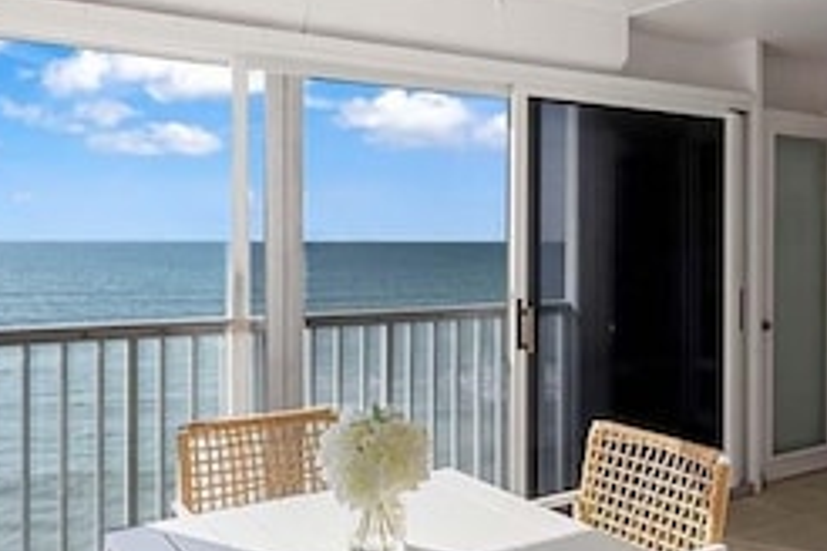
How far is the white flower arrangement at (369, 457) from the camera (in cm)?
178.3
